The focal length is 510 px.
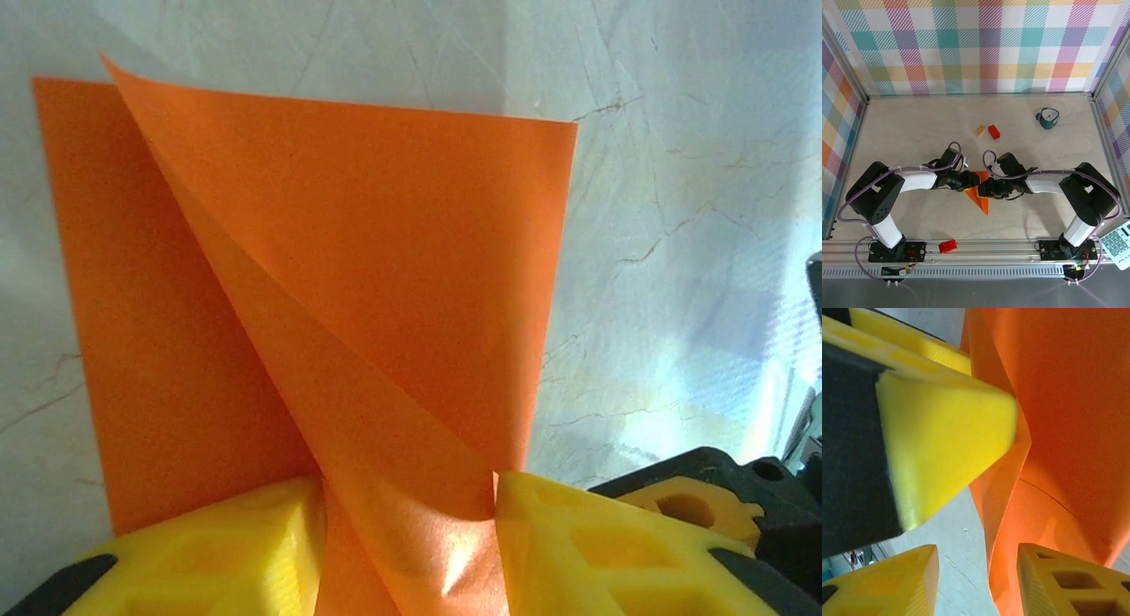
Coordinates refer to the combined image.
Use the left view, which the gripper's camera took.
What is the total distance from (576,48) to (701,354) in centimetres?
16.8

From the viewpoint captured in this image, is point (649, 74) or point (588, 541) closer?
point (588, 541)

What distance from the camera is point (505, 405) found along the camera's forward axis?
0.12 metres

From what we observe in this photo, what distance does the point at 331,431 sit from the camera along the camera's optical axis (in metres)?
0.09

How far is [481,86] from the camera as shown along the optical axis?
0.10 metres

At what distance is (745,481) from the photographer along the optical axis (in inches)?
4.77

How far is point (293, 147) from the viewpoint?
0.07 metres

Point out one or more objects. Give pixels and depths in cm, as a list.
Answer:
- paper [385, 257]: 8.9 cm

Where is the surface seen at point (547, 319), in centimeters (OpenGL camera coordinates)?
(3.8, -0.3, -13.2)

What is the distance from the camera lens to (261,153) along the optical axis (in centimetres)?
7.1

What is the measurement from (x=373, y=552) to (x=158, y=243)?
0.230ft

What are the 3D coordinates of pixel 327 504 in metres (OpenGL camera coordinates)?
(-0.014, -0.037, -0.094)

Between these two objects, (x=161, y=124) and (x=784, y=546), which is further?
(x=784, y=546)

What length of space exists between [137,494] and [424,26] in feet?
0.28

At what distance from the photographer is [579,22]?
0.11m

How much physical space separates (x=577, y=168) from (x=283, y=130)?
8.1 centimetres

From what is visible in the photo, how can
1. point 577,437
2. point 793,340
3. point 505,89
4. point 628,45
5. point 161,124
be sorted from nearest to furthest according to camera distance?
point 161,124
point 505,89
point 628,45
point 577,437
point 793,340

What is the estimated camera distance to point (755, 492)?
11.8 cm
